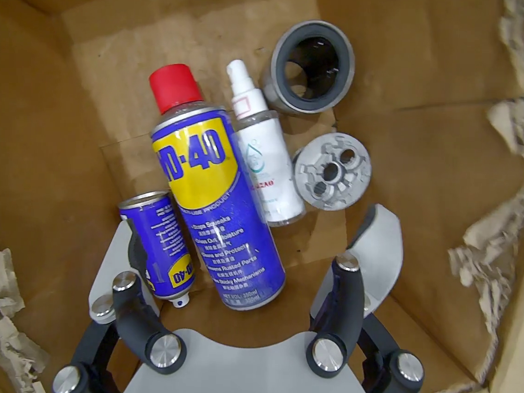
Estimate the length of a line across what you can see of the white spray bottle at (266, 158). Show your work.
Actual size ≈ 13.7 cm
Endpoints: (237, 60), (286, 224)
Size in pixels = √((286 − 237)² + (224 − 60)²) = 171 px
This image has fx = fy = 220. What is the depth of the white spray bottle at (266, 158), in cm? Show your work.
Depth = focal length × actual size ÷ size in pixels = 220 × 13.7 ÷ 171 = 17.6 cm
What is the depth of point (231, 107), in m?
0.200
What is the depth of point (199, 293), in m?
0.239
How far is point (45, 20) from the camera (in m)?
0.167
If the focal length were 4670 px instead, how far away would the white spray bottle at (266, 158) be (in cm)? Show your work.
Depth = focal length × actual size ÷ size in pixels = 4670 × 13.7 ÷ 171 = 374.1 cm
